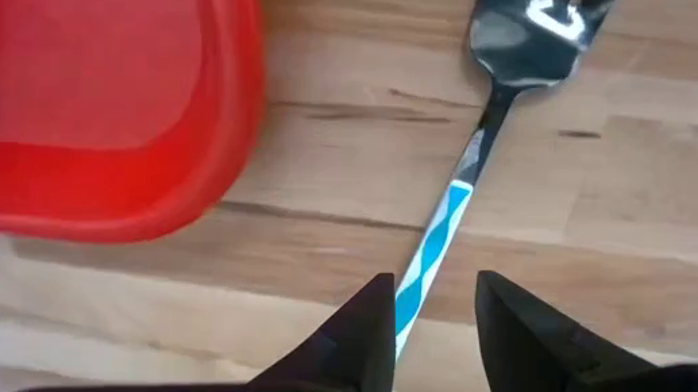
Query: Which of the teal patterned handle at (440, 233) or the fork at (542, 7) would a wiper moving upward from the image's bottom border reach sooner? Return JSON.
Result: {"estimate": "the teal patterned handle"}
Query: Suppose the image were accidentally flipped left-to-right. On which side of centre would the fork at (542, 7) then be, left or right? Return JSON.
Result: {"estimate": "left"}
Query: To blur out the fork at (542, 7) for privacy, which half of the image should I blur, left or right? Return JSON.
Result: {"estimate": "right"}
